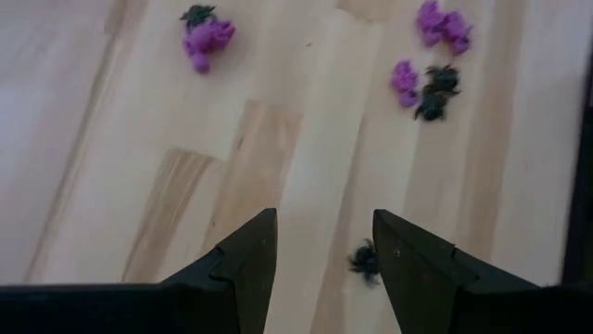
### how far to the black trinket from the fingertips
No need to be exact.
Distance is 12cm.

